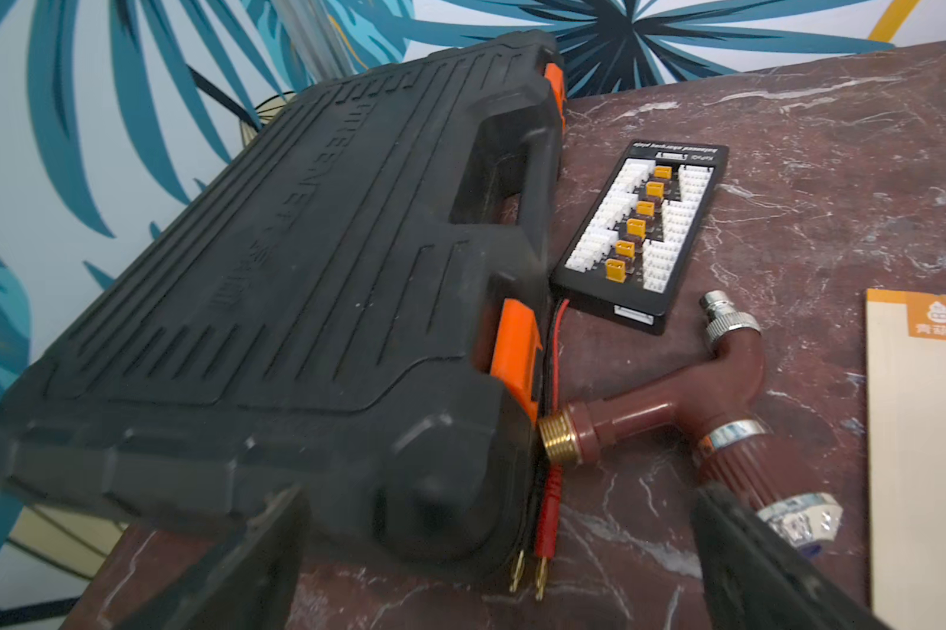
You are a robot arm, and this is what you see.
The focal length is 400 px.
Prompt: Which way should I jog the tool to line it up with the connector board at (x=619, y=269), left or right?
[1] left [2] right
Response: [2]

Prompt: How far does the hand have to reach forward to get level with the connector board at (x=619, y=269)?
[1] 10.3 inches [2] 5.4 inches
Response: [2]

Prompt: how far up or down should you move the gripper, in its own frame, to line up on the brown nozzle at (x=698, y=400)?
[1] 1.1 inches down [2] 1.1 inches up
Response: [1]

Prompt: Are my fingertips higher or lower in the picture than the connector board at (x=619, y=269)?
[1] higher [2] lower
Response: [2]

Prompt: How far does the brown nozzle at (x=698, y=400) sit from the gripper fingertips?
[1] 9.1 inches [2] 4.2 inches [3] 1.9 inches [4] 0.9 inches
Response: [2]

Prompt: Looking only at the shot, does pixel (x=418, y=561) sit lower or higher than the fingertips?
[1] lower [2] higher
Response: [1]

